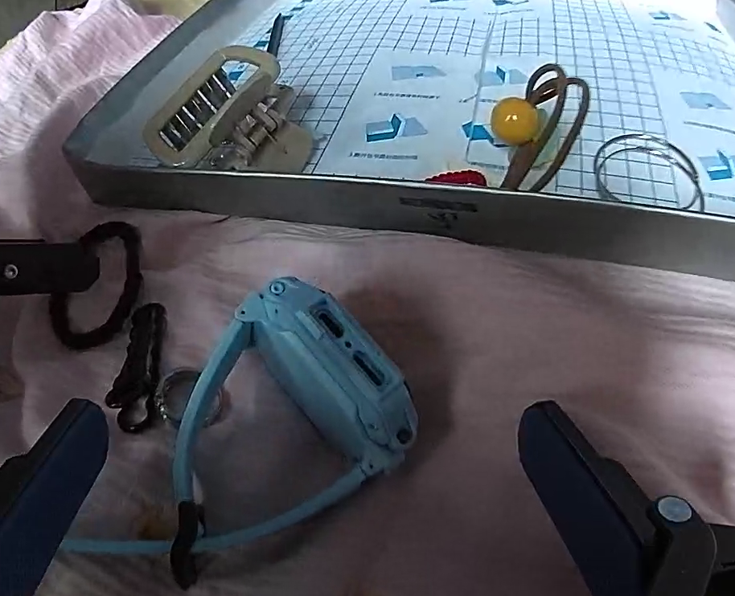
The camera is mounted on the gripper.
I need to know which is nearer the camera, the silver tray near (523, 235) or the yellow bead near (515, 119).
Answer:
silver tray
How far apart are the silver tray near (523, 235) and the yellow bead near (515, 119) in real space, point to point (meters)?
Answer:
0.051
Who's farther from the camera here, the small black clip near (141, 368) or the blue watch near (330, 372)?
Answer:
small black clip
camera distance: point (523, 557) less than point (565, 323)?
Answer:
yes
